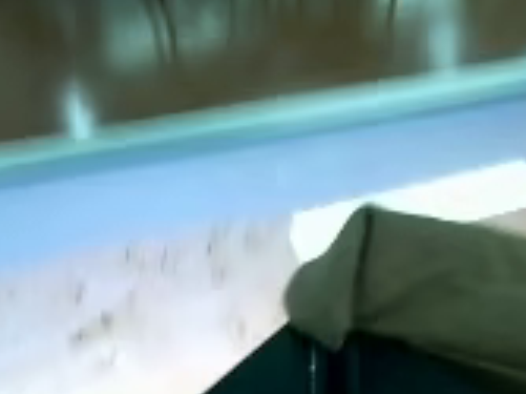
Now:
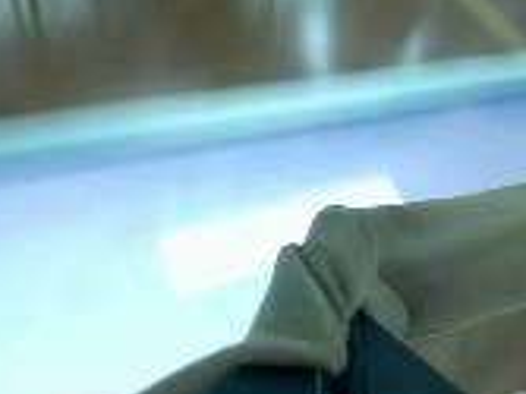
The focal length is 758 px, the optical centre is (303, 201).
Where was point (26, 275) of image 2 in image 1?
[161, 213]
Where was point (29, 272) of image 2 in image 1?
[164, 210]
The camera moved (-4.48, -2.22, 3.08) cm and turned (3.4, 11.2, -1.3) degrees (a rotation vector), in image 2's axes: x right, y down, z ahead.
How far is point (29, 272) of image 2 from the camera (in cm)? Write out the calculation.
Match in image 1: (164, 210)
Lens distortion: small
With the camera's turn undone = (164, 210) rotated by (-3.4, -11.2, 1.3) degrees = (2, 252)
Parallax in x = 2 - 29 = -27 px
Pixels from centre = 2 - 303 = -301 px
Depth = (focal length * move right - pixels from centre * move ahead) / parallax = (758 * (-4.48) - (-301) * 3.08) / (-27) = (-3395.84 - (-927.08)) / (-27) = -2468.76 / (-27) = 91.4 cm
